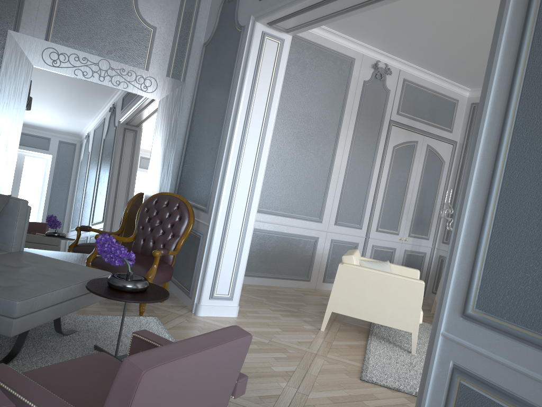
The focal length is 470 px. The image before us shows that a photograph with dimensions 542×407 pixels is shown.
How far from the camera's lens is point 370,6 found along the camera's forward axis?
2.74 m

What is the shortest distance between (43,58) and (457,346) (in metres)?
3.48

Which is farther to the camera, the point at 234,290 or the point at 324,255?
the point at 324,255

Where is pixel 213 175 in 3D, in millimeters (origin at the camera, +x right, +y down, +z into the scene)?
(-435, -153, 3558)

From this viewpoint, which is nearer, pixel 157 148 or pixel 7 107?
pixel 7 107

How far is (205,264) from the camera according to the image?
348 centimetres

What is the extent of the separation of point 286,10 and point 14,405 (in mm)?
2825

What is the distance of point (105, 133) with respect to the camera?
385 centimetres

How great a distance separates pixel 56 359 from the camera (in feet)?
7.52

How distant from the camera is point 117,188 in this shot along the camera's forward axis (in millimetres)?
3899

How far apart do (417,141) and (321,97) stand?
1.53 metres

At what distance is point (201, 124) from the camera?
3.97m

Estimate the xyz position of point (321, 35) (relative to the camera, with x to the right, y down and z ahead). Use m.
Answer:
(0.53, -1.66, 4.89)

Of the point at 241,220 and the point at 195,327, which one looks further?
the point at 241,220

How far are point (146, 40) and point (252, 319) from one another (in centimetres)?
249

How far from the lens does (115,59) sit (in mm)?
3910

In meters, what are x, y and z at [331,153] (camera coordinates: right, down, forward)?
(0.66, -0.46, 5.14)

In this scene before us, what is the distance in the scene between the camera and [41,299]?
2.10 meters

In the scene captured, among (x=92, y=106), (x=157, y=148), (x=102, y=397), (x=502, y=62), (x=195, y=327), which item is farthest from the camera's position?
(x=157, y=148)

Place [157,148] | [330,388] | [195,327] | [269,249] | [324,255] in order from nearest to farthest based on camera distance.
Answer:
[330,388]
[195,327]
[157,148]
[269,249]
[324,255]

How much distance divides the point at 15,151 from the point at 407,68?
422 centimetres

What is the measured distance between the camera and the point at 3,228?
2747 millimetres

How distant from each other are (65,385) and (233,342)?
54 cm
